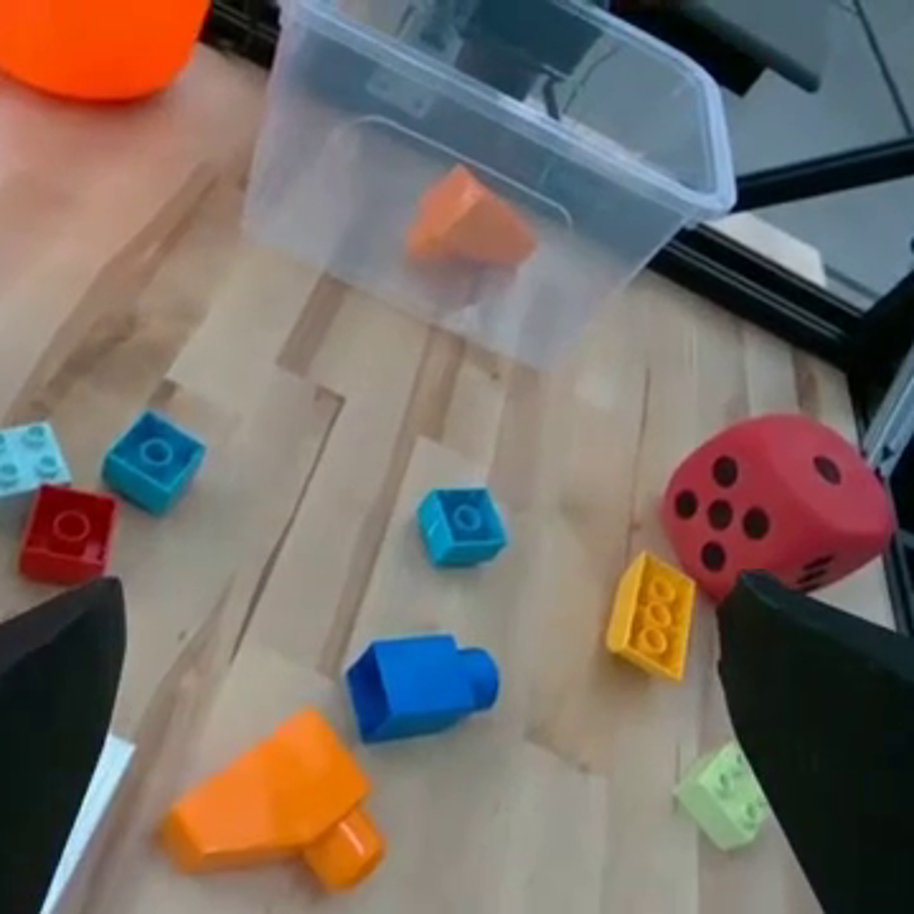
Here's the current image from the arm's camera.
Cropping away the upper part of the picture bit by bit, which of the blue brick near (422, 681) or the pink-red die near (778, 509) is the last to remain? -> the blue brick
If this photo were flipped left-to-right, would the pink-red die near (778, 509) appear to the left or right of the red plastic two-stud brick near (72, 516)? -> left
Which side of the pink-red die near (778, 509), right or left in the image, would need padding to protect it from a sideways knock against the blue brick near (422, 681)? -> left
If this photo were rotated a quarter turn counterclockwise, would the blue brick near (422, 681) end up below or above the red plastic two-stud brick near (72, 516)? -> above
